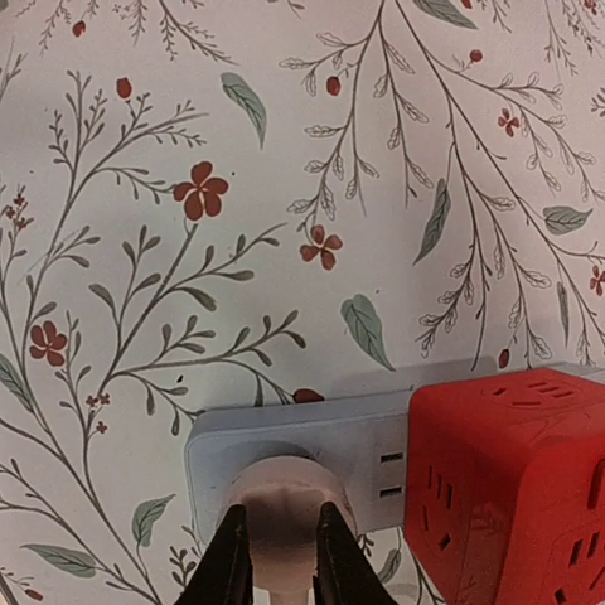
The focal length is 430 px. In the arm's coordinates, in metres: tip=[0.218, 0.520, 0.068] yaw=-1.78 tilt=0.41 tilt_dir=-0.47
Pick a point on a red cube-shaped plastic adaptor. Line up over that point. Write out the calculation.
Red cube-shaped plastic adaptor: at (538, 469)
Where the gripper would land: (276, 506)
Gap right in the picture ~ 0.049 m
Gap up in the picture ~ 0.019 m
Picture right, in the arm's axes = (cos(yaw), sin(yaw)) = (cos(-1.78), sin(-1.78)) = (-0.208, -0.978)
Picture up, in the arm's axes = (-sin(yaw), cos(yaw)) = (0.978, -0.208)
Move = gap right * picture right + gap up * picture up = 0.049 * (-0.208, -0.978) + 0.019 * (0.978, -0.208) = (0.008, -0.052) m
Target = tip + move = (0.218, 0.520) + (0.008, -0.052) = (0.226, 0.468) m
Distance to move = sqrt(0.008**2 + (-0.052)**2) = 0.053 m
Lined up before moving (within 0.02 m)? 0.053 >= 0.02, so no
